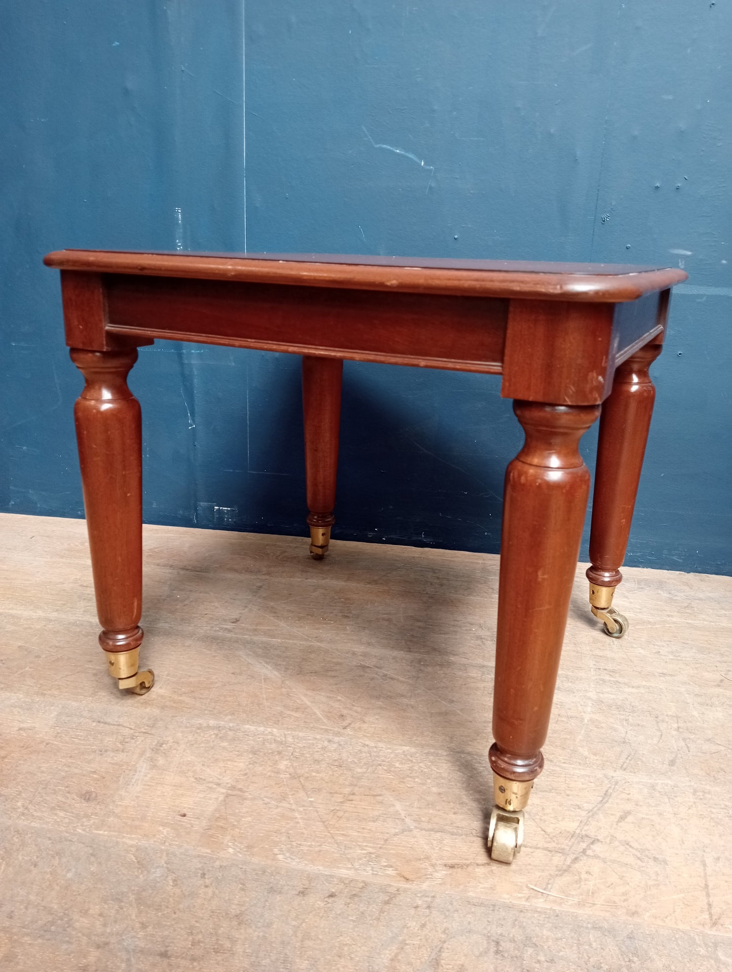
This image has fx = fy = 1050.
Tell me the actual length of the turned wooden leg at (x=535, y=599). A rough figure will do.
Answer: About 401 mm.
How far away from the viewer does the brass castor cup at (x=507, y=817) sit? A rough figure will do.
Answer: About 971 mm.
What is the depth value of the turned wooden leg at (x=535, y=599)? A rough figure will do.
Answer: About 922 mm.
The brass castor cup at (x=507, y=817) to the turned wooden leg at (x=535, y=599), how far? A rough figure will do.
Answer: About 212 mm.
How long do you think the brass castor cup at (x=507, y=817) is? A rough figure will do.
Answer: About 77 mm.
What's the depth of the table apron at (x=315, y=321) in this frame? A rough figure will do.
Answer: About 963 mm.
